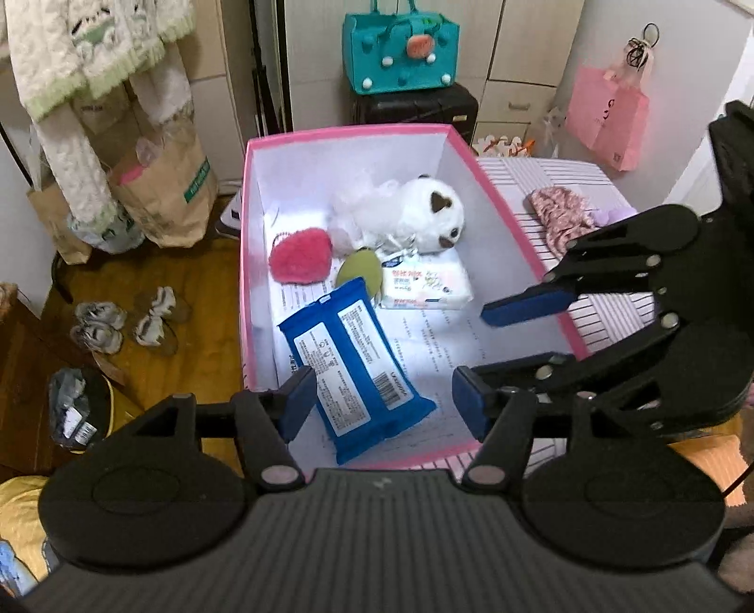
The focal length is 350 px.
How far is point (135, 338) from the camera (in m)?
0.910
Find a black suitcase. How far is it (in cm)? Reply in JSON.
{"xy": [415, 106], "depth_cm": 85.1}
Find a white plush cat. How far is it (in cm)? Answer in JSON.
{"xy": [420, 215], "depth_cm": 31.3}
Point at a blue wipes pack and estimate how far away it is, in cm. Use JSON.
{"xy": [354, 359], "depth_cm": 26.9}
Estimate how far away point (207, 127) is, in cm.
103.4
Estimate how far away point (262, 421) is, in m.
0.086
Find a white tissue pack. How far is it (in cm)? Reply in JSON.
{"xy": [424, 285], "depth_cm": 31.8}
